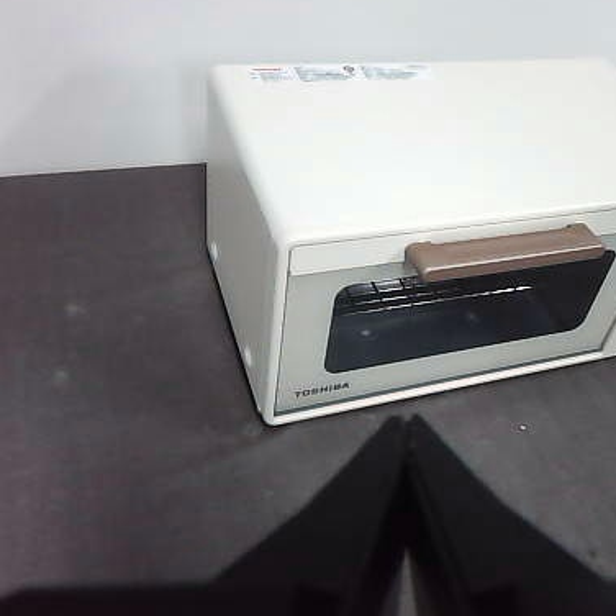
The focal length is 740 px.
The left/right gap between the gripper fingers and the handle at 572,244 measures eleven centimetres right.
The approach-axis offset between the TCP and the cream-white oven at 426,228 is thirty-four centimetres.
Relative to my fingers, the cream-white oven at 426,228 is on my right.
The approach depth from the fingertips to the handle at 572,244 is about thirty-six centimetres.
